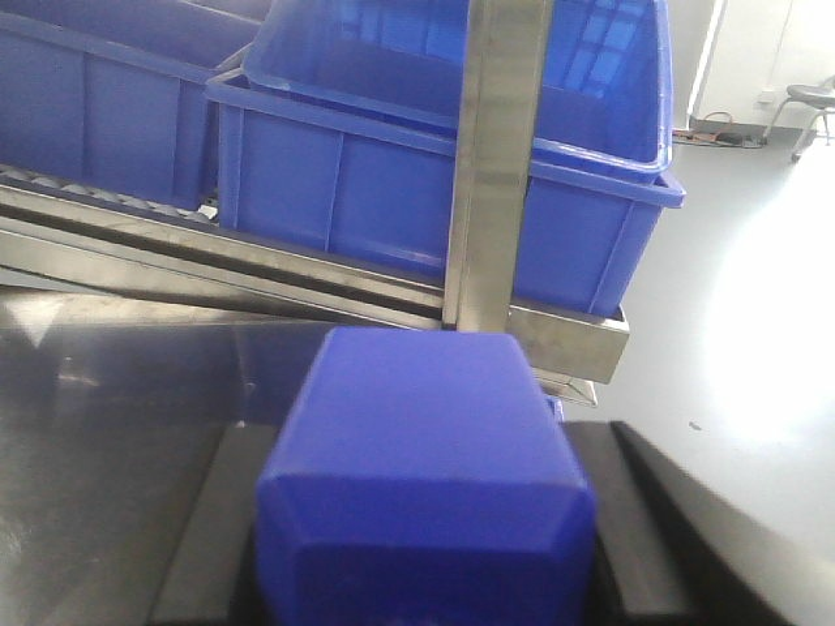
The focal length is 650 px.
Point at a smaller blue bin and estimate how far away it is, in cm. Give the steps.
Position in the image: (427, 498)
Edge pixels: (260, 477), (585, 477)
Span in pixels = 585 − 260 = 325 px
Physical span ≈ 3.8 cm
Depth = focal length × physical span / span in pixels = 650 × 3.8 / 325 = 7.6 cm
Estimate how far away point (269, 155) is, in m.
0.66
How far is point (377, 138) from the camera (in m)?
0.63
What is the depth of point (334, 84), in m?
0.85
